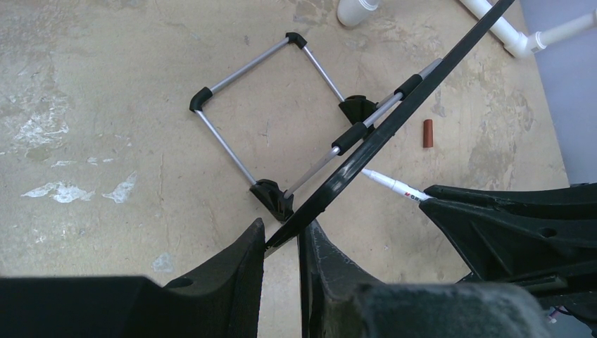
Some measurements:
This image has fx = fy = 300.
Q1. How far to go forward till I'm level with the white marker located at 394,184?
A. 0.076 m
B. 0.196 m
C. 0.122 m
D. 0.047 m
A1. A.

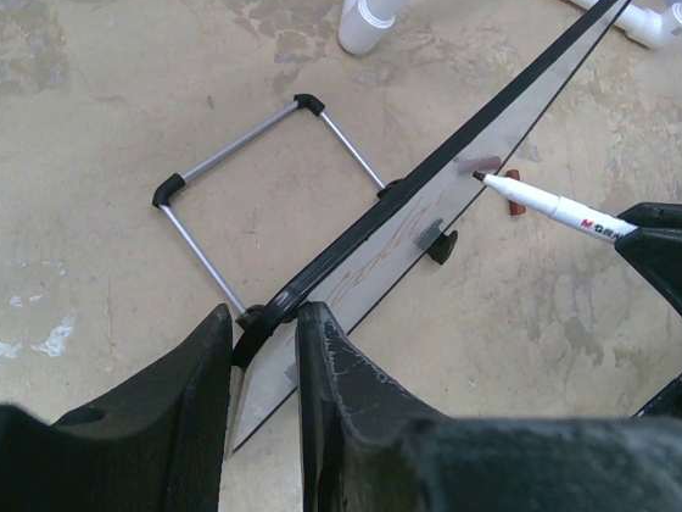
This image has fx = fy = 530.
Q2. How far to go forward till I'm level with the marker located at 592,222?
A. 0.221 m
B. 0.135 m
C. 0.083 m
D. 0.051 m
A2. D.

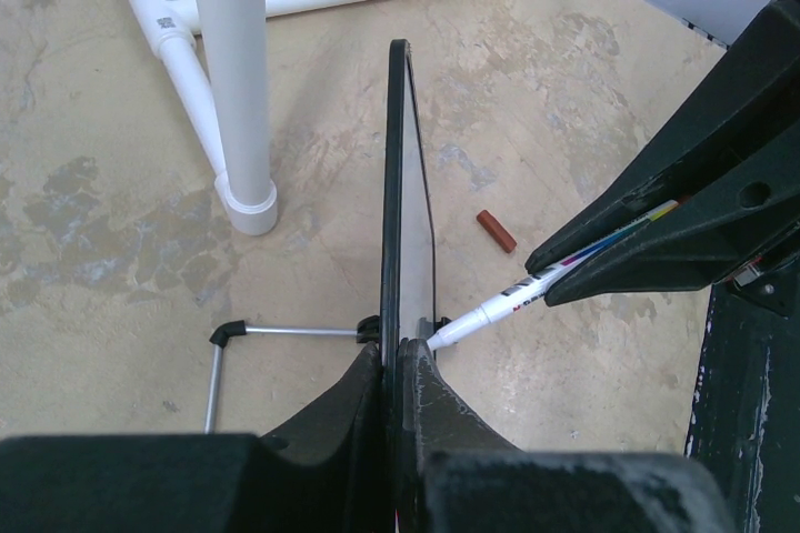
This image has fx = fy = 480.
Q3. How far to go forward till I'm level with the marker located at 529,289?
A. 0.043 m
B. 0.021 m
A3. A.

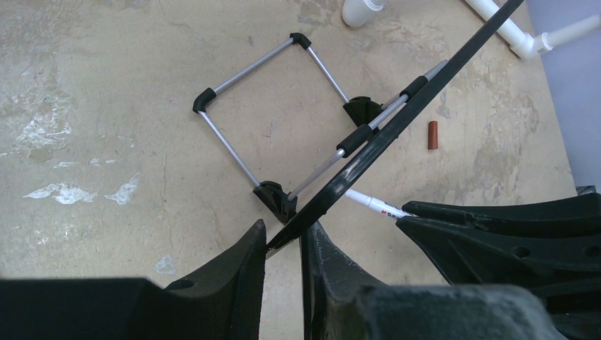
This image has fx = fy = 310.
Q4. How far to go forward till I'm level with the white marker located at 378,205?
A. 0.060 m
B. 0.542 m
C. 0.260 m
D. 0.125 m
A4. A.

